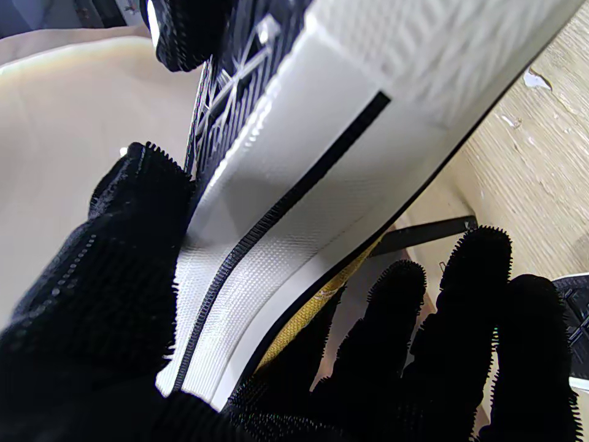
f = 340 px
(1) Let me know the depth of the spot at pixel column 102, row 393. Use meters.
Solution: roughly 0.054 meters
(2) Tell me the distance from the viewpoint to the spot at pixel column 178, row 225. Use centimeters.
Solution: roughly 8.1 centimeters
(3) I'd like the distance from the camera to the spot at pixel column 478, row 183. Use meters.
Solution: roughly 0.309 meters
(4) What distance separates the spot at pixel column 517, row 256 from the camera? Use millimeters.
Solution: roughly 276 millimeters
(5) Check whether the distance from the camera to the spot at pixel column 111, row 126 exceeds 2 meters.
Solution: no
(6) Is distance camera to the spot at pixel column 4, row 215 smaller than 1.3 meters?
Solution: yes
